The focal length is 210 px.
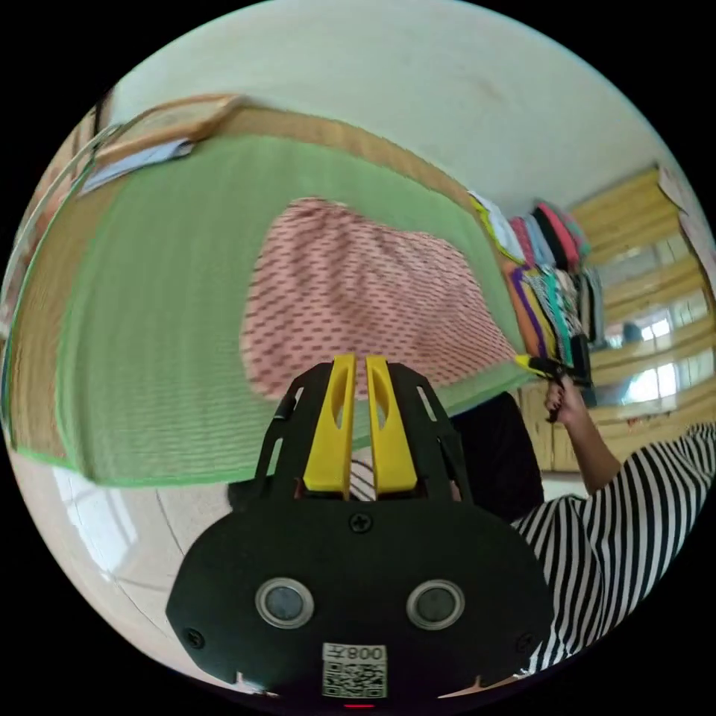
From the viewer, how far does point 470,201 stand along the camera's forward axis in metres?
0.703

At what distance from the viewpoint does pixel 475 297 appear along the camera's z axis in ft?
1.528

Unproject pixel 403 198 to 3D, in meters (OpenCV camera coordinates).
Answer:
(0.106, -0.425, 0.434)

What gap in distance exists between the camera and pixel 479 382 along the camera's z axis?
40.1 centimetres

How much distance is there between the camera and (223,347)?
212mm

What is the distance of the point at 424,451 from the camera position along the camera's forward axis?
0.236ft

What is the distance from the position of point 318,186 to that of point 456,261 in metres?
0.363

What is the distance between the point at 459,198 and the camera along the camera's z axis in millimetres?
637

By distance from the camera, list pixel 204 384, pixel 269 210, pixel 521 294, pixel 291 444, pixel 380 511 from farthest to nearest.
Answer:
1. pixel 521 294
2. pixel 269 210
3. pixel 204 384
4. pixel 291 444
5. pixel 380 511

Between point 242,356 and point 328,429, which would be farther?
point 242,356

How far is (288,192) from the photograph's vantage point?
11.11 inches

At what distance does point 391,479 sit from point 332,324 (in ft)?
0.752

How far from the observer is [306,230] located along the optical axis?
27.4cm

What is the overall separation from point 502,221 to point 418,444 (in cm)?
122.0

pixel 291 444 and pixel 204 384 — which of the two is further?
pixel 204 384

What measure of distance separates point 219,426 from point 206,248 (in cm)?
23.1

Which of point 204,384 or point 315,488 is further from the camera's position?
point 204,384

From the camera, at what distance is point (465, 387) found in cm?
37.6

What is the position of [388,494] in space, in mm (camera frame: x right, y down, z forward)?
(9, 43, 62)

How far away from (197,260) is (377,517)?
0.324 meters

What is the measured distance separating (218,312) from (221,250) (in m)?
0.094

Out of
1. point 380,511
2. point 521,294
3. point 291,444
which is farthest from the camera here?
point 521,294

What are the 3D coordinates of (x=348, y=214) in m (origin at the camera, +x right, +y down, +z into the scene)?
(-0.023, -0.275, 0.327)
